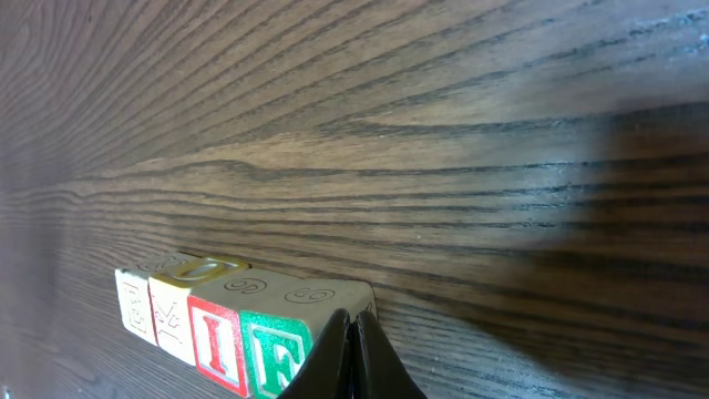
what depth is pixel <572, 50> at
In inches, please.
Pixel <572, 50> sits about 2.9 inches away.
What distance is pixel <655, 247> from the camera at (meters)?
Roughly 0.072 meters from the viewpoint.
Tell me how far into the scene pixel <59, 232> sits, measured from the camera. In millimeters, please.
Roughly 297 millimeters.
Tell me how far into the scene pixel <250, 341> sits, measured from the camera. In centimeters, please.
Its depth is about 10.6 centimeters.
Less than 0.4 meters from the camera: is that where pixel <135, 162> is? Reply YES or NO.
YES
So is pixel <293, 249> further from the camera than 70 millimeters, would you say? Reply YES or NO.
YES
